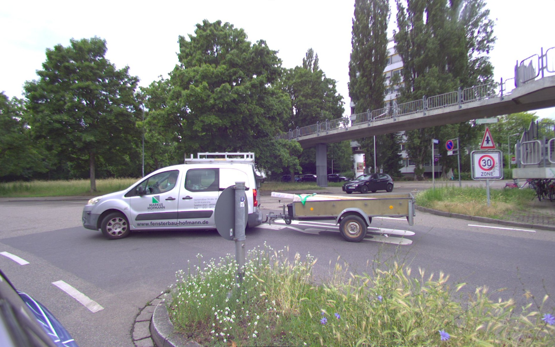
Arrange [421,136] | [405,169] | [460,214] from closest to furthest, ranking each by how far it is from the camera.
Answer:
[460,214]
[421,136]
[405,169]

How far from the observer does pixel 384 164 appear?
5311 cm

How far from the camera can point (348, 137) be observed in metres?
26.7

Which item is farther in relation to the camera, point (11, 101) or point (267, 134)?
point (11, 101)

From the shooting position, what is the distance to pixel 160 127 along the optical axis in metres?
21.3

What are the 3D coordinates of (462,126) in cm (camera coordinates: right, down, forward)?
(2732, -650, 4160)

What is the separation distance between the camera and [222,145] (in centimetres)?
2226

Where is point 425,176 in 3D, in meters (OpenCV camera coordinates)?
(28.13, 0.68, 53.37)

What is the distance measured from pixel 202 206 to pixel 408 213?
14.5ft

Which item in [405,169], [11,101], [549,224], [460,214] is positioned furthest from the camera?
[405,169]

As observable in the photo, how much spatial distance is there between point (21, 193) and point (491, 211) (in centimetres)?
3517

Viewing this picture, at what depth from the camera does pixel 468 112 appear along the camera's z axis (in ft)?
63.1

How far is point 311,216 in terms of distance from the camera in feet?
21.5

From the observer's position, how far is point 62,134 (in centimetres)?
2099

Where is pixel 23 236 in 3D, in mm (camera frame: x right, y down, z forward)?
(-6326, 1584, 7306)

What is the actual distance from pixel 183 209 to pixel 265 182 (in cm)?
198

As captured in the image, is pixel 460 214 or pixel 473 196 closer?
pixel 460 214

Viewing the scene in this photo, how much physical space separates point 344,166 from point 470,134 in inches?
885

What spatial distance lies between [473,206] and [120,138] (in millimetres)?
24209

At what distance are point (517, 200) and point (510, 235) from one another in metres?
6.82

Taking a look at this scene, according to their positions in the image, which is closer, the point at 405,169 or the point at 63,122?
the point at 63,122

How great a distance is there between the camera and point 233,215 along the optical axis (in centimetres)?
667

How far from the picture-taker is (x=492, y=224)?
8.10 metres
